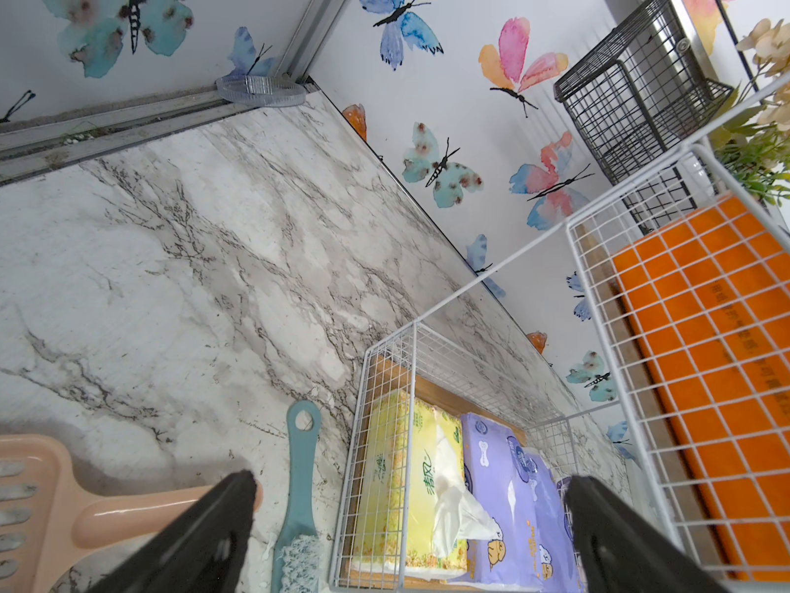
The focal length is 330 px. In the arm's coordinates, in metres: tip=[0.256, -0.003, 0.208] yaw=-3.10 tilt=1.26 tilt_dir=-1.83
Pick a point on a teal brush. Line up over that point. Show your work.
Teal brush: at (296, 567)
Where the gripper would land: (196, 541)
Error right in the picture ≈ 0.066 m
Error up in the picture ≈ -0.011 m
Picture right, in the arm's axes = (cos(yaw), sin(yaw)) = (cos(-3.10), sin(-3.10)) = (-0.999, -0.042)
Picture up, in the arm's axes = (-sin(yaw), cos(yaw)) = (0.042, -0.999)
Move = error right × picture right + error up × picture up = 0.066 × (-0.999, -0.042) + (-0.011) × (0.042, -0.999) = (-0.066, 0.008) m
New position = tip + move = (0.256, -0.003) + (-0.066, 0.008) = (0.190, 0.005) m
Distance to move = √((-0.066)² + 0.008²) = 0.066 m
Lined up before the move (within 0.02 m)? 0.066 ≥ 0.02, so no
